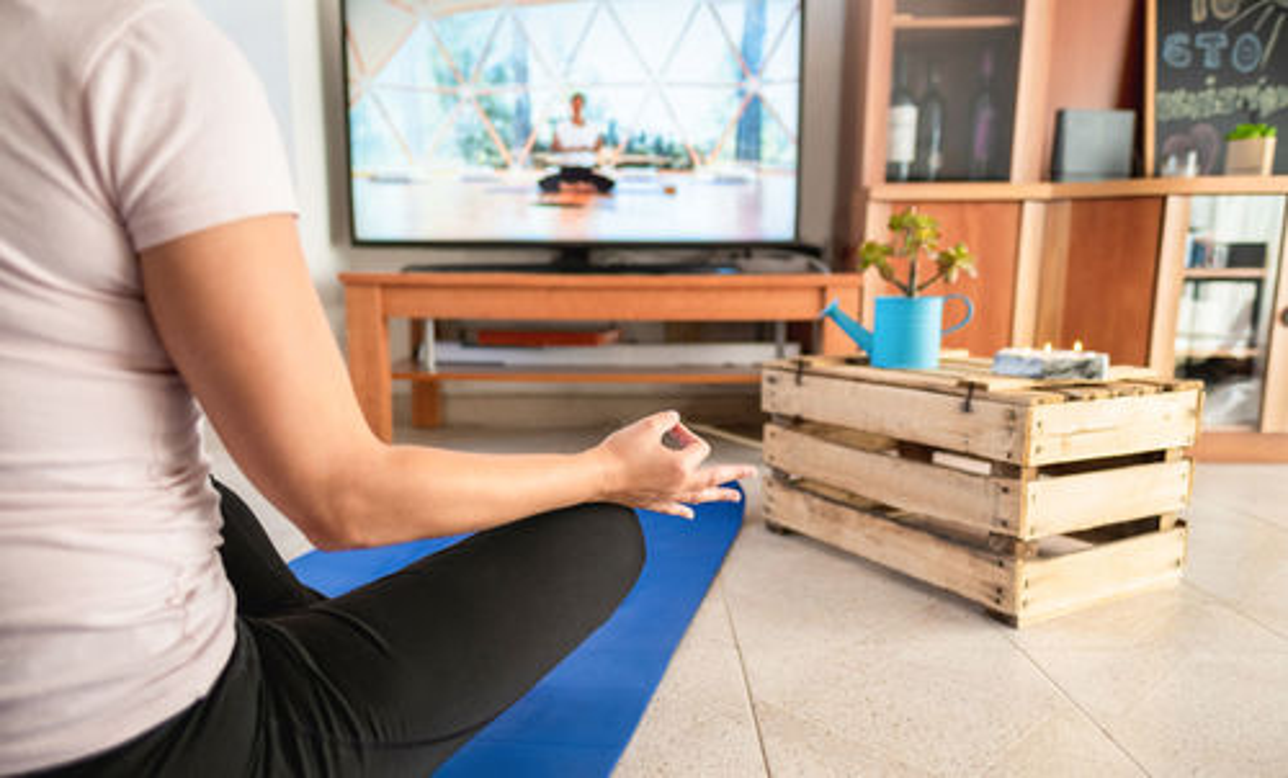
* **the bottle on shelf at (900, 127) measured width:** 0.06 m
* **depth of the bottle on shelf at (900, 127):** 2.10 m
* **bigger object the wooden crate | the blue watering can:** The wooden crate
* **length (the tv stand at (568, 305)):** 1.07 m
